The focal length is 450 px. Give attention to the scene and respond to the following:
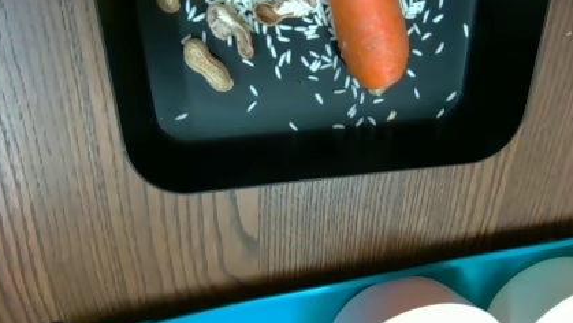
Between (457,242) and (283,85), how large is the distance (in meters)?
0.163

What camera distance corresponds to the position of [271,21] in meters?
0.210

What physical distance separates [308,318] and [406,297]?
6.9cm

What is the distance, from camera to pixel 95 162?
8.91 inches

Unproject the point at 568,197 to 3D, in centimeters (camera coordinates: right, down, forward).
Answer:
(19.1, 2.4, 29.5)

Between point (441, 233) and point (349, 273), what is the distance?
0.215ft

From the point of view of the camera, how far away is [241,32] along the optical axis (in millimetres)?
207

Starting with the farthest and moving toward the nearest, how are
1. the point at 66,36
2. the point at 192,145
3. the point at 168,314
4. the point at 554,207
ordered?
the point at 554,207 → the point at 168,314 → the point at 192,145 → the point at 66,36

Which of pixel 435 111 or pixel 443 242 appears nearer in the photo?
pixel 435 111

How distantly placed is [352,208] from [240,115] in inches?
3.55

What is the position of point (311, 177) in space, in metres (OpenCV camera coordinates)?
(0.012, 0.008, 0.209)

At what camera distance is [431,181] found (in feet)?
0.885

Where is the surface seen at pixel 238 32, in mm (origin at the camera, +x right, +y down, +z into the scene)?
(-22, -59, 207)

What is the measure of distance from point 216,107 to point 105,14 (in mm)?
69

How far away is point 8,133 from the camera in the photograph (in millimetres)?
213

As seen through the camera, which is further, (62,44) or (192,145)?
(192,145)

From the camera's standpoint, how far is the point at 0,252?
0.235 metres

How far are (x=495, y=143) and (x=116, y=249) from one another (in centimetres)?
21.0

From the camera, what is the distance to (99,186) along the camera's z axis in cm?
23.1

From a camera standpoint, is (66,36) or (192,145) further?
(192,145)

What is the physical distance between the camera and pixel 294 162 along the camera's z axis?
223 millimetres

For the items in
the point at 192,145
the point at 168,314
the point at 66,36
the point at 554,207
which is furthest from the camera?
the point at 554,207

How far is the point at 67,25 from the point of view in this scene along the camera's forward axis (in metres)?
0.200
